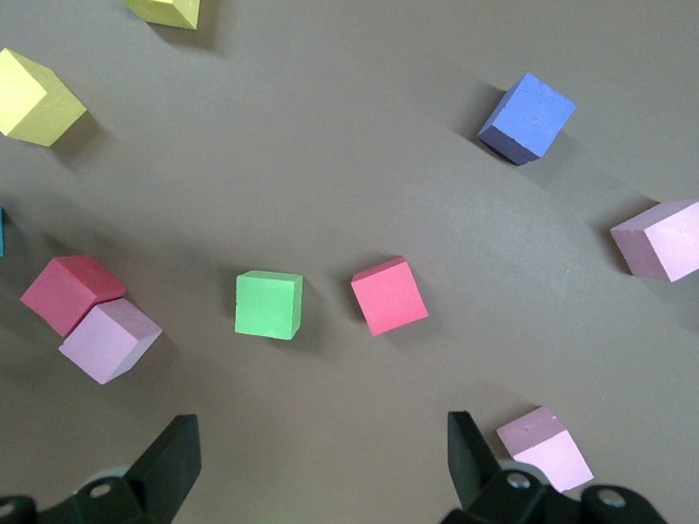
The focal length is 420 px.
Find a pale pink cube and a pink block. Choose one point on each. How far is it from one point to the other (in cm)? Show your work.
Pale pink cube: pixel (537, 441), depth ≈ 43.0 cm
Pink block: pixel (387, 292), depth ≈ 42.0 cm
Gap across the image ≈ 21.9 cm
Depth gap = 43.0 - 42.0 = 1.0 cm
Straight-line distance = √(gap across the image² + depth gap²) = √(21.9² + 1.0²) = 21.9 cm
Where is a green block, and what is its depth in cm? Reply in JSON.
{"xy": [268, 297], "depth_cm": 42.4}
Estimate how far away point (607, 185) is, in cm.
45.8
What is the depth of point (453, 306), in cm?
47.7
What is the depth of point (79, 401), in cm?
50.8
